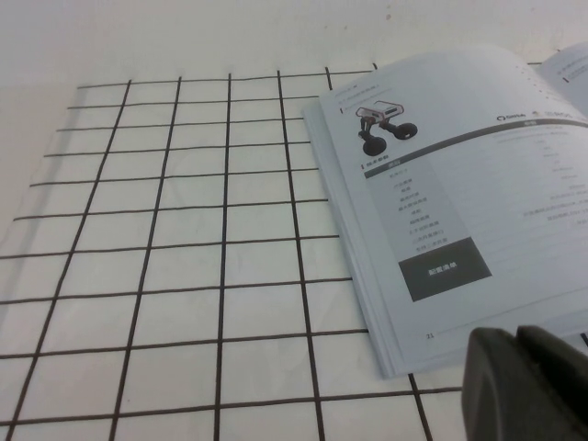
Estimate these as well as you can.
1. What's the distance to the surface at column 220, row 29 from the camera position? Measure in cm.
55.3cm
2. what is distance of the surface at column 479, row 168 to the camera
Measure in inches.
14.6in
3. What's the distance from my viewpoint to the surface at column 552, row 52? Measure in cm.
57.4cm
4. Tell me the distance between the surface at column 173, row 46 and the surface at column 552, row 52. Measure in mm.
387mm
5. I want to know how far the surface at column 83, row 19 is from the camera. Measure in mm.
534mm
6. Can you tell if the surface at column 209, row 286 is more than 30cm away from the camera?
yes
